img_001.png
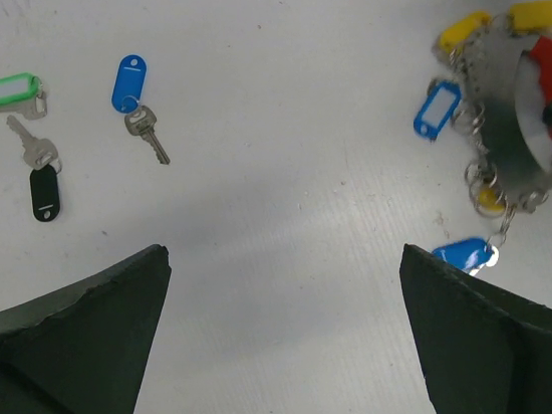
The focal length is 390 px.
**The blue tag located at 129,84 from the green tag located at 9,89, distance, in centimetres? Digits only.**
9.8

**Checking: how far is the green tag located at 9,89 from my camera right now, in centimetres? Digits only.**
32.1

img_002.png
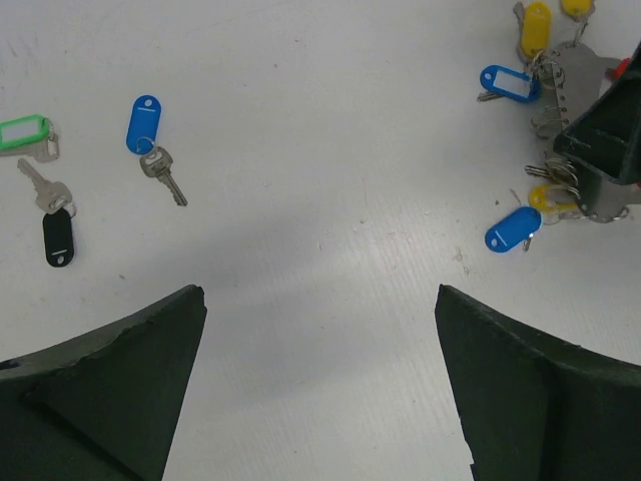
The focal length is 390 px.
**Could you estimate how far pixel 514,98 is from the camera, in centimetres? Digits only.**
31.8

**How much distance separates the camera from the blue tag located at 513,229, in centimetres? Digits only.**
30.9

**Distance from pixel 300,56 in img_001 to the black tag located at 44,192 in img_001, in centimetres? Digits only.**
23.1

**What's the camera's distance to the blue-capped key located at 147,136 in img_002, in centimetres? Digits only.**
31.1

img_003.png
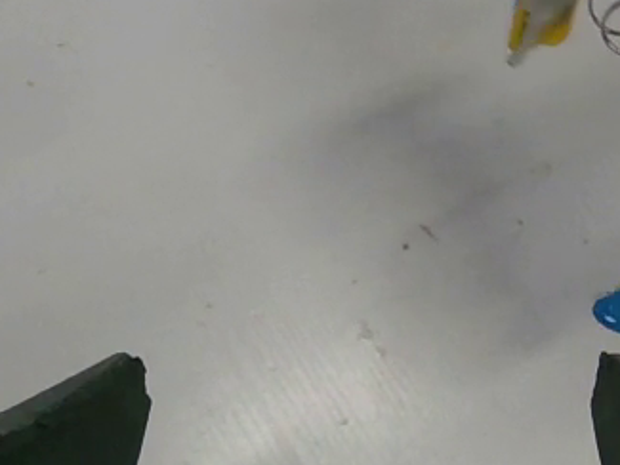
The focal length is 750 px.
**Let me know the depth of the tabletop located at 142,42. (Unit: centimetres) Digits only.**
41.5

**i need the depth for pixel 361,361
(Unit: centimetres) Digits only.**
38.4

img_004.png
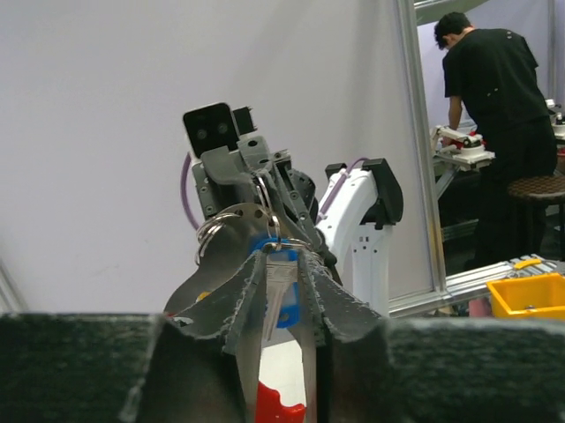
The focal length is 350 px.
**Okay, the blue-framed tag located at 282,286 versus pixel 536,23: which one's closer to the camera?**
blue-framed tag located at 282,286

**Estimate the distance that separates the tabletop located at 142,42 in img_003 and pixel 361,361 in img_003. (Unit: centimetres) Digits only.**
20.6

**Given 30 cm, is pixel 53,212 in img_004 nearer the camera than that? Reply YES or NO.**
NO

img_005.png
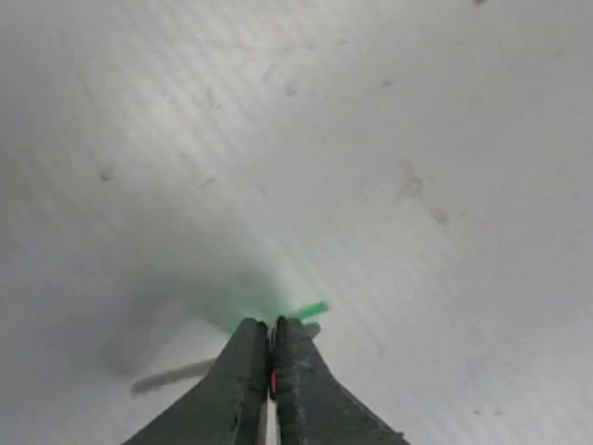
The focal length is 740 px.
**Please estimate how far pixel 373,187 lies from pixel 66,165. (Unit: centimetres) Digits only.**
8.0

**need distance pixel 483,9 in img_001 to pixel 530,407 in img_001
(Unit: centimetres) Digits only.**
34.0

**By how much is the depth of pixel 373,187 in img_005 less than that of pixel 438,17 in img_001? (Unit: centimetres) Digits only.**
11.8

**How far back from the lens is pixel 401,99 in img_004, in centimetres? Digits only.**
74.7

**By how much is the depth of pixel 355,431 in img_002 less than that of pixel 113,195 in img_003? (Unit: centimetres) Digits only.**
8.2

